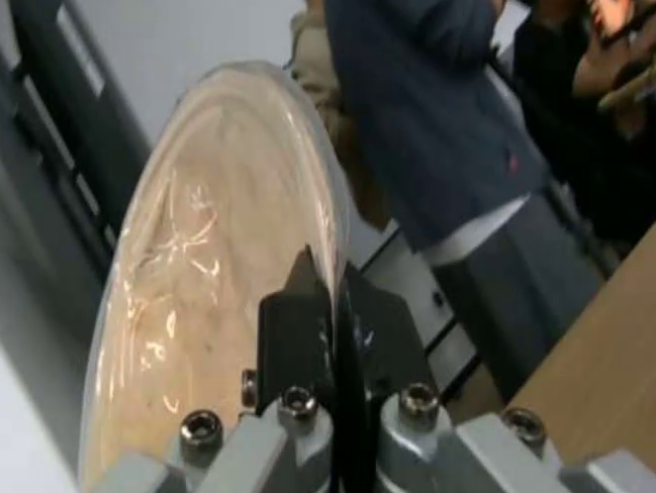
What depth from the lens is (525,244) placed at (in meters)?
1.080

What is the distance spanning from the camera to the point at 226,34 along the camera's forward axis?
2.831 meters

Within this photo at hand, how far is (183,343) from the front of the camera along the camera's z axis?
193 millimetres

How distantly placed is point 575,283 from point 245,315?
1.054m

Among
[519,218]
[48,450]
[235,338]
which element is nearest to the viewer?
[235,338]

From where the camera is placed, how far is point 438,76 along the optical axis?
3.626 feet

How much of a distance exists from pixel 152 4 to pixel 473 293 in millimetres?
2402

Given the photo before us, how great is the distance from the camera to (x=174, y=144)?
7.97 inches

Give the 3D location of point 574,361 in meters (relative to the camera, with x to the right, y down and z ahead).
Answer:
(0.296, 0.106, 0.609)

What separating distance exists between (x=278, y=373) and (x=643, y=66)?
1727 mm

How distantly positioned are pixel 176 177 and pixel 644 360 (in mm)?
510

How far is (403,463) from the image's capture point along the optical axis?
9.4cm

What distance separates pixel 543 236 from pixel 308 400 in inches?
42.97

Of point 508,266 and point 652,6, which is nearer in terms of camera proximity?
point 508,266

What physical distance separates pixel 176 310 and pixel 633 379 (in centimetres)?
48.6

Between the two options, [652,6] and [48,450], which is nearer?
[48,450]

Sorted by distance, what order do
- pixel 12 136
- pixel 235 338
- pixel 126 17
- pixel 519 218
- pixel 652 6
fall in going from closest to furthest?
pixel 235 338
pixel 12 136
pixel 519 218
pixel 652 6
pixel 126 17

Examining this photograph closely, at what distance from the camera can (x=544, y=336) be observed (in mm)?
1089

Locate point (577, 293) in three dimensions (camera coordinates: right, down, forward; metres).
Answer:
(0.526, 0.078, 1.077)

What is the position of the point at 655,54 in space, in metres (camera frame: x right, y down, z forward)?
(0.924, -0.404, 1.495)

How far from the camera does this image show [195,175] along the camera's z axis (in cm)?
19.9

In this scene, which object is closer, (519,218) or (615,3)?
(519,218)

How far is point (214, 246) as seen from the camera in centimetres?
19.4
